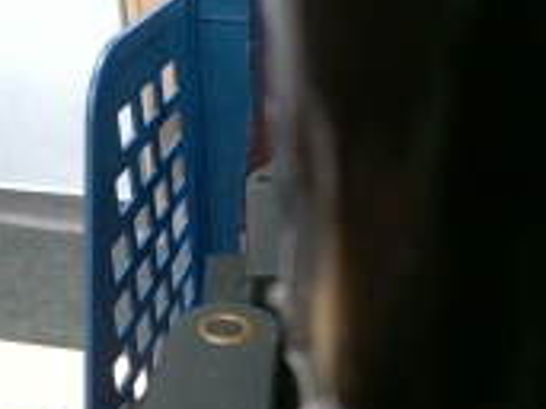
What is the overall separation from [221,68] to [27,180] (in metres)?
1.518

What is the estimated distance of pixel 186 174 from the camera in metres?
0.257

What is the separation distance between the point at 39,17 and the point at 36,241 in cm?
51.1

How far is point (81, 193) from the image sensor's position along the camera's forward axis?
1648 mm

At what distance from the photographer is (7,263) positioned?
5.000 ft

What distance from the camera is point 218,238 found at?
0.285 metres

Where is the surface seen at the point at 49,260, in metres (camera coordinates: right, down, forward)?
(-0.497, 0.124, 1.533)

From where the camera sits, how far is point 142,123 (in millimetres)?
211

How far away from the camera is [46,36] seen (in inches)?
57.18

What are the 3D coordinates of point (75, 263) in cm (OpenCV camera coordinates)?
(-43.8, 13.0, 152.5)

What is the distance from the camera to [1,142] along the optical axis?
160.8cm

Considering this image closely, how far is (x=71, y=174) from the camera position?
63.90 inches

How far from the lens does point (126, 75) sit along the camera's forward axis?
0.652ft

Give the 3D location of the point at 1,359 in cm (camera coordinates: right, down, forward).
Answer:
(-18.3, 10.4, 46.5)
